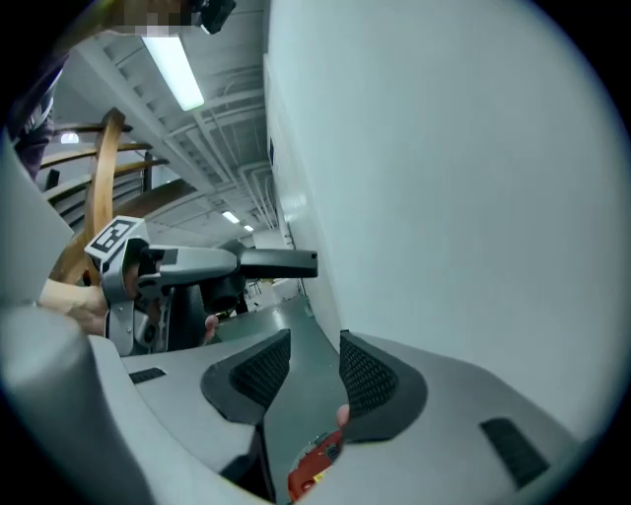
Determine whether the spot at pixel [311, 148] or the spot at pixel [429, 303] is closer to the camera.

Closer: the spot at pixel [429, 303]

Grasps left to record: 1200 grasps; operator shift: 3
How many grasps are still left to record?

There are 1200 grasps left to record.

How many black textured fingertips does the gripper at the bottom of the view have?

Two fingertips.

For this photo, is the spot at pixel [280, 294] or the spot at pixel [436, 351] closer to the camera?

The spot at pixel [436, 351] is nearer.

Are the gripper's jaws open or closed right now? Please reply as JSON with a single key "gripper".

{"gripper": "open"}

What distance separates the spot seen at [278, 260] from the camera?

The depth is 17.7 centimeters.

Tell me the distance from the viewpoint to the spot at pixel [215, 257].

Its depth is about 12.8 centimeters.

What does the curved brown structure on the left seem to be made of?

It seems to be made of wood.

